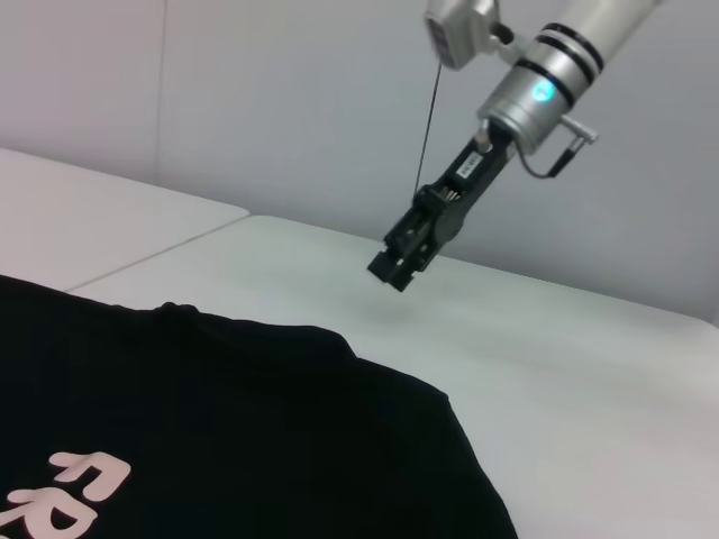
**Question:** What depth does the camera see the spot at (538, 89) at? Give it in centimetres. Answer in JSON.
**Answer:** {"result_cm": 48.8}

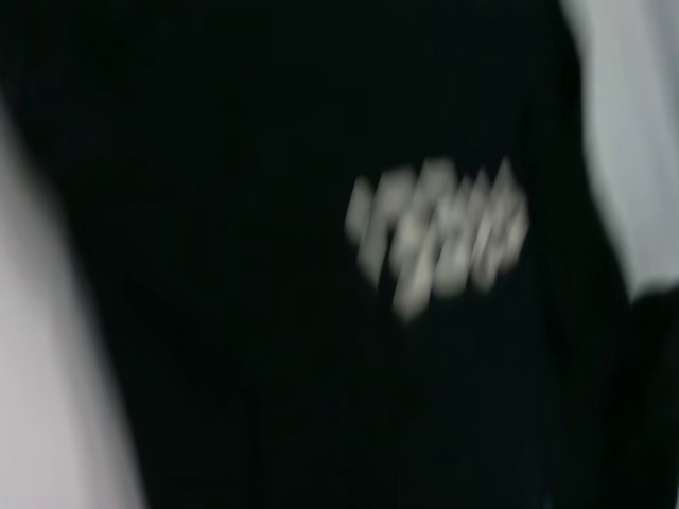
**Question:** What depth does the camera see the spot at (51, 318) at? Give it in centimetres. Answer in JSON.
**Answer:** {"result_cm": 18.0}

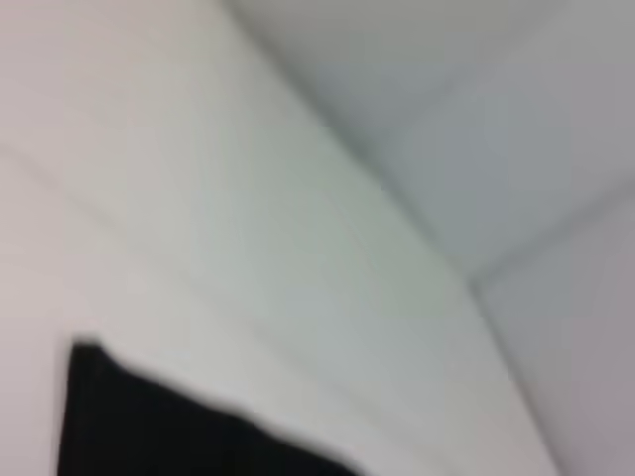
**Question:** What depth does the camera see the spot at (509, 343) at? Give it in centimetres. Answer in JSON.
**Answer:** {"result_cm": 110.1}

